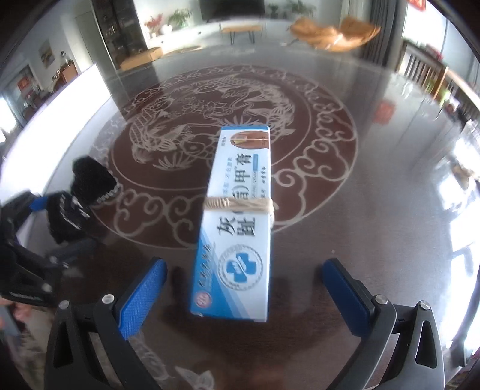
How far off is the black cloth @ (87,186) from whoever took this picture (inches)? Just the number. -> 5.2
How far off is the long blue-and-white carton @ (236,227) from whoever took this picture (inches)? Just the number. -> 4.0
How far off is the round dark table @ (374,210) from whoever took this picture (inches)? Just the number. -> 4.9
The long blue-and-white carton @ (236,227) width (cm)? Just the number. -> 4.0
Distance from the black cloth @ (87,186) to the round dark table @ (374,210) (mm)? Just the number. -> 260
